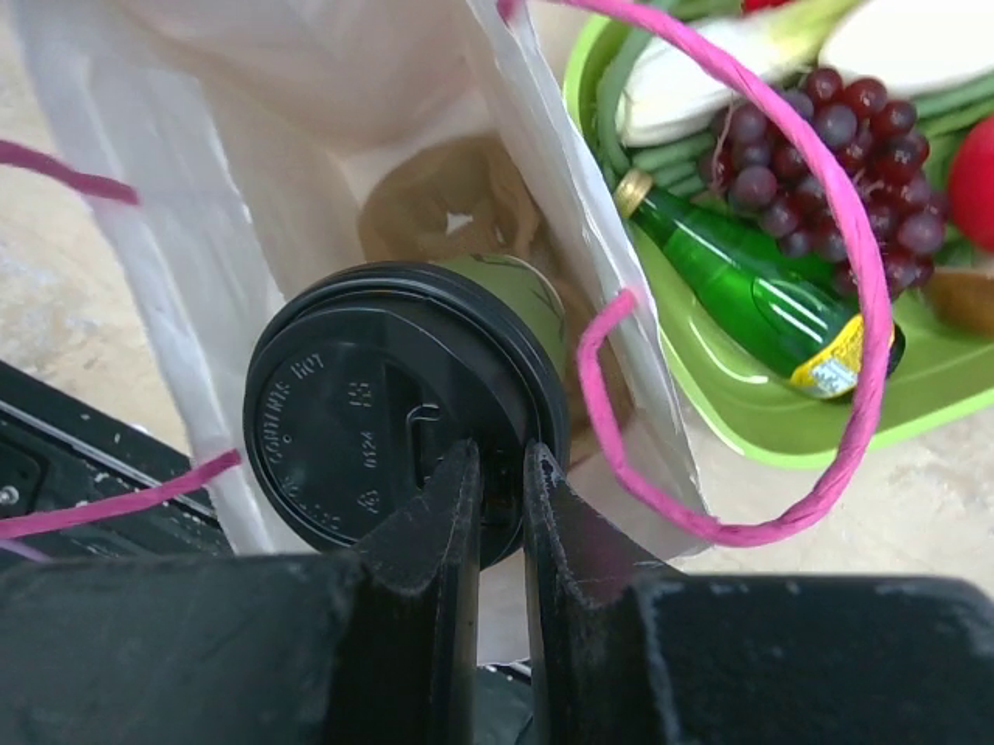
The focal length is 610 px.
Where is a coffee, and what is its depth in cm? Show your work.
Pixel: (395, 412)
Edge pixels: (244, 423), (567, 410)
Size in pixels = √((567 - 244)² + (423 - 410)²) = 323 px
True size ≈ 8.3 cm
Depth = focal length × true size / size in pixels = 610 × 8.3 / 323 = 15.7 cm
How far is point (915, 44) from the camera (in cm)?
29.9
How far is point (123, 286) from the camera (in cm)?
42.8
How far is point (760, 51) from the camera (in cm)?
32.1
